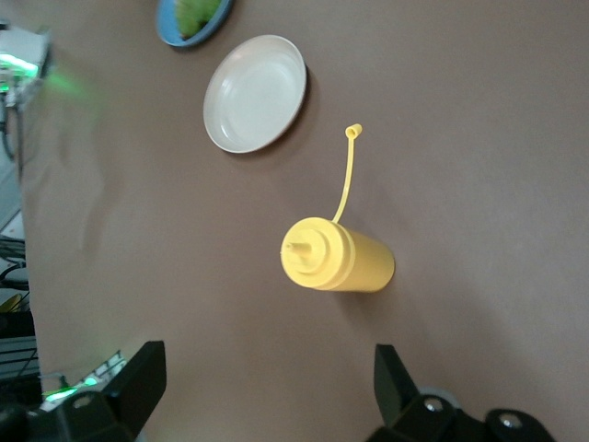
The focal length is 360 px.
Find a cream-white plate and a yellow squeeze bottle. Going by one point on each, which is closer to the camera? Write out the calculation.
Cream-white plate: pixel (254, 96), depth ≈ 58.7 cm
Yellow squeeze bottle: pixel (326, 255), depth ≈ 29.4 cm
Comparison: 29.4 < 58.7
Closer to the camera: yellow squeeze bottle
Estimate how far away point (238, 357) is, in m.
0.520
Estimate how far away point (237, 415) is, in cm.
50.4
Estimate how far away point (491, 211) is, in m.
0.391
